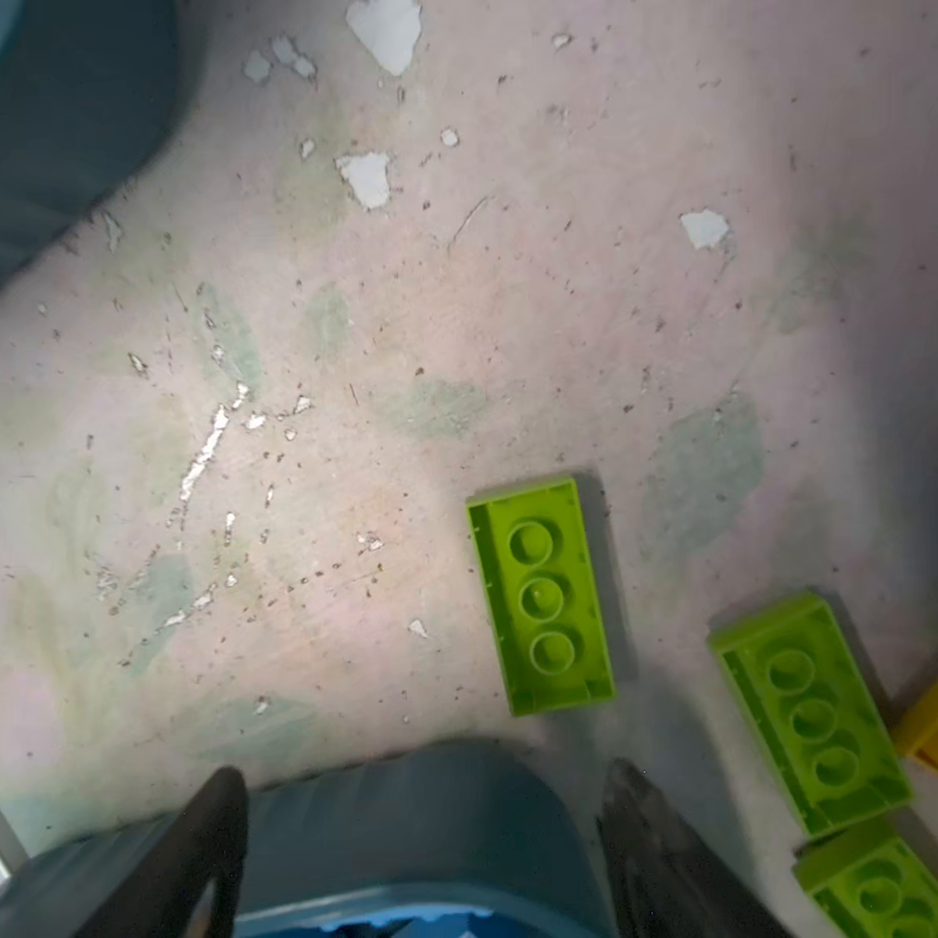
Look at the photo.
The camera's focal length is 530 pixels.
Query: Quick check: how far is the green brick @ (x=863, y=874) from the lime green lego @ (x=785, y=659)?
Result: 7.3cm.
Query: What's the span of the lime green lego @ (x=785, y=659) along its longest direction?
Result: 6.6cm.
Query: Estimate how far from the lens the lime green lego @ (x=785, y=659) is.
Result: 15.0cm.
